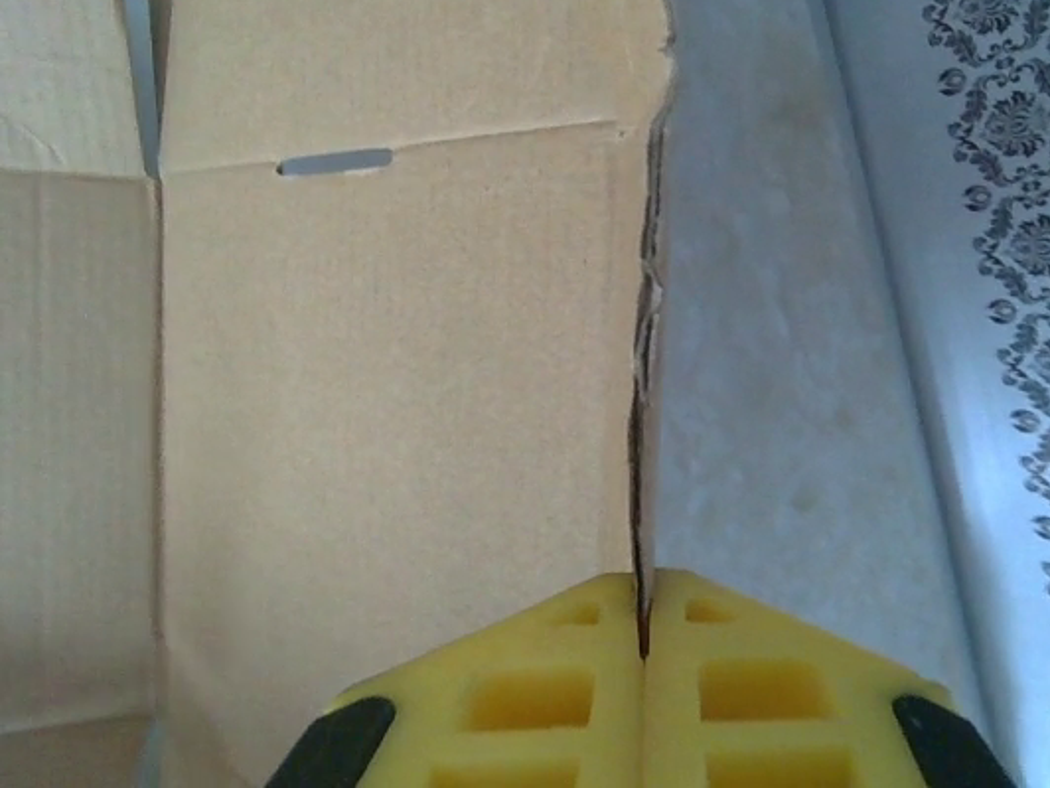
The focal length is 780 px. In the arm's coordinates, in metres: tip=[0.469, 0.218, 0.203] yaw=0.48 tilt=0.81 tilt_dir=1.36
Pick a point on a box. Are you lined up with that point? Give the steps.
Box: pixel (318, 397)
Where the gripper would land if lowered vertically: (443, 548)
Error right in the image ≈ -0.017 m
Error up in the image ≈ 0.030 m
Image right, in the arm's axes = (cos(yaw), sin(yaw)) = (cos(0.48), sin(0.48)) = (0.887, 0.462)
Image up, in the arm's axes = (-sin(yaw), cos(yaw)) = (-0.462, 0.887)
Move = error right × image right + error up × image up = -0.017 × (0.887, 0.462) + 0.030 × (-0.462, 0.887) = (-0.029, 0.019) m
Target = tip + move = (0.469, 0.218) + (-0.029, 0.019) = (0.440, 0.237) m
Length of the move = √((-0.029)² + 0.019²) = 0.035 m
Lined up (within 0.02 m)? 0.035 ≥ 0.02, so no
